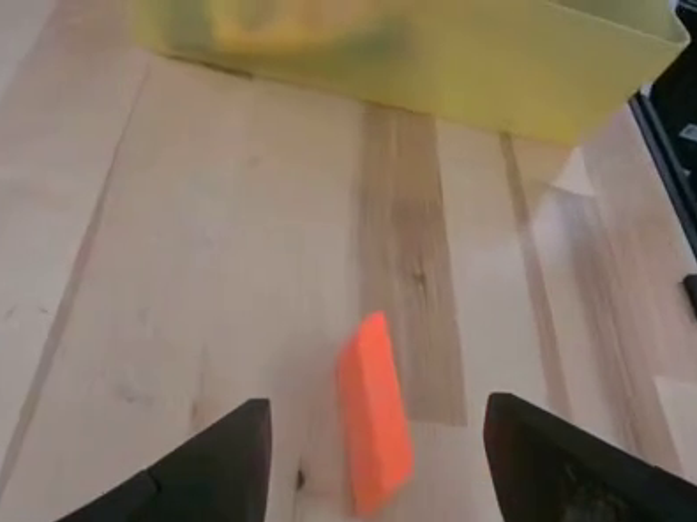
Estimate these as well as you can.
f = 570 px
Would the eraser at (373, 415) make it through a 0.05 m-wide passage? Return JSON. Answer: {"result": true}
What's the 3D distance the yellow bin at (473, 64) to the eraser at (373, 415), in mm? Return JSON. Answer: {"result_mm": 176}
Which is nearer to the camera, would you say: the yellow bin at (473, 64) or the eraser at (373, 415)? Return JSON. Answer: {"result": "eraser"}
